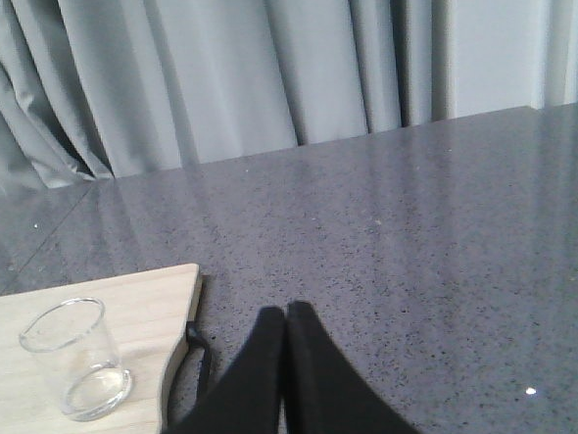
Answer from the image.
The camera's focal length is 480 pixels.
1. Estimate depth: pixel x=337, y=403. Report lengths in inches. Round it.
3 in
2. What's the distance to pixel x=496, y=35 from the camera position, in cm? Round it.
68 cm
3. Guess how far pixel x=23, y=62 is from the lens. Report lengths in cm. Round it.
65 cm
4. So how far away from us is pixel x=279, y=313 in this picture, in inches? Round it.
4 in
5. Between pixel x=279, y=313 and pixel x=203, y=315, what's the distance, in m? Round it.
0.31 m
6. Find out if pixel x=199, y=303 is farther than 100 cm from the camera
no
